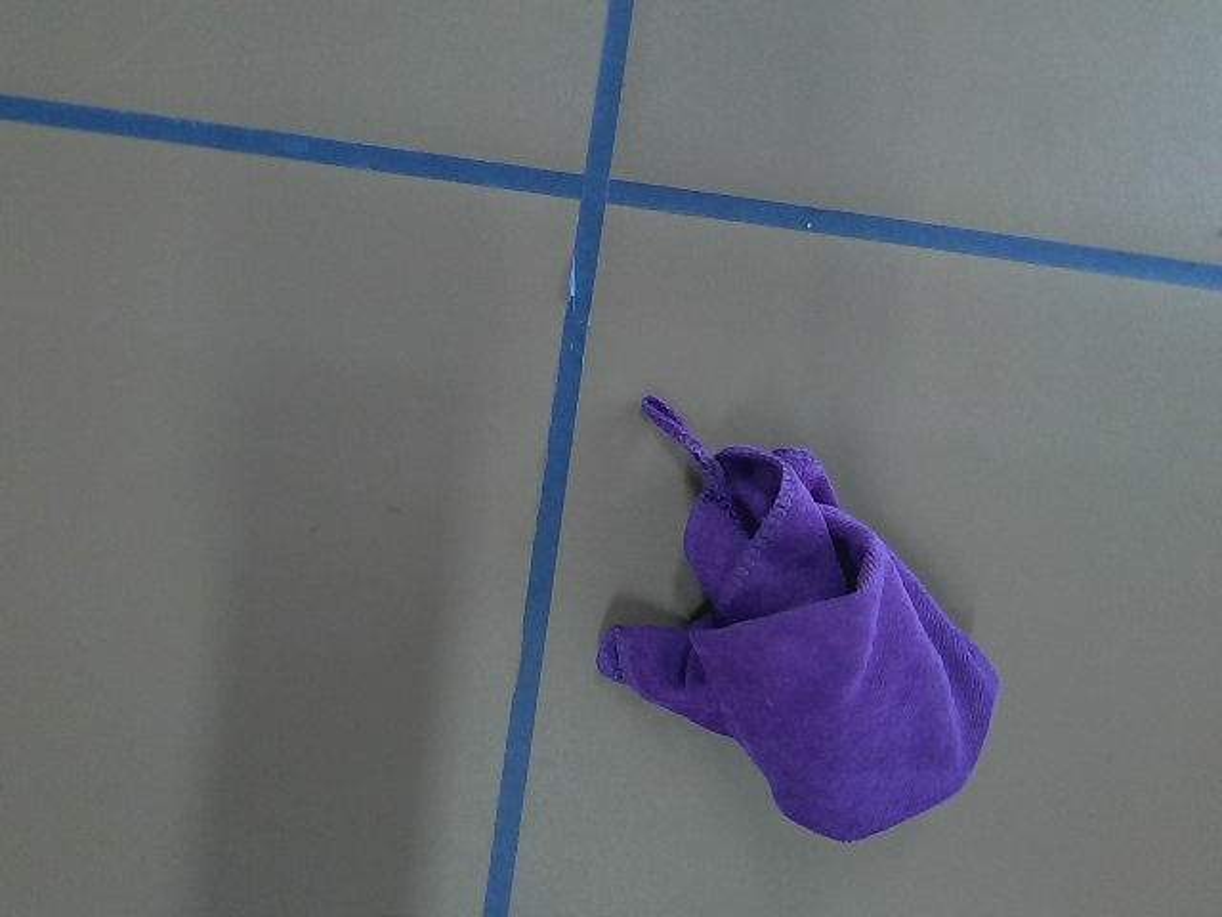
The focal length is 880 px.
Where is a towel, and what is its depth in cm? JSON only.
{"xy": [825, 660], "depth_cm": 28.6}
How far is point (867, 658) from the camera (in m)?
0.29
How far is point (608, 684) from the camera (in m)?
0.36
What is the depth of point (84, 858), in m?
0.35
